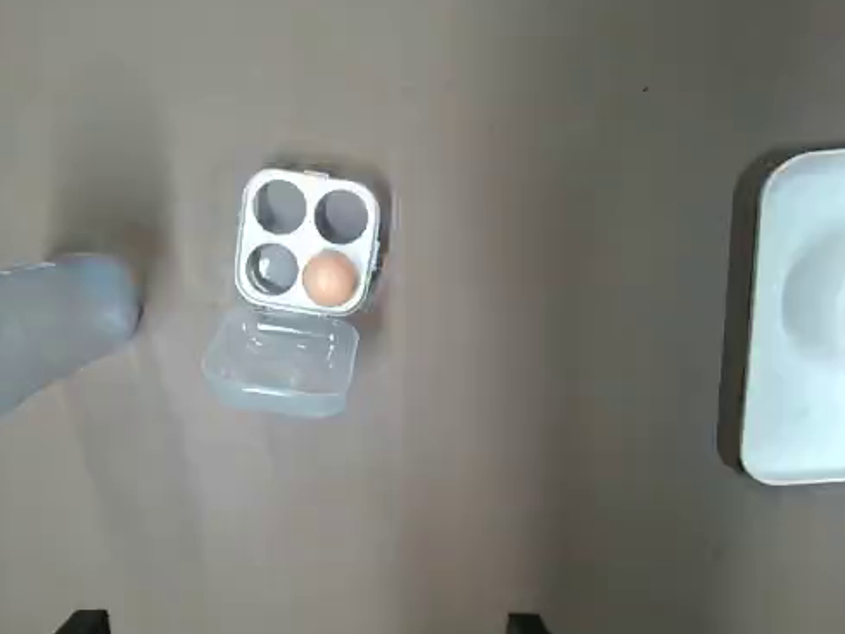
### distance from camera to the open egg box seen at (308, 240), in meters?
approx. 0.505 m

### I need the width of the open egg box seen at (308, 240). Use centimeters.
approx. 9.7 cm

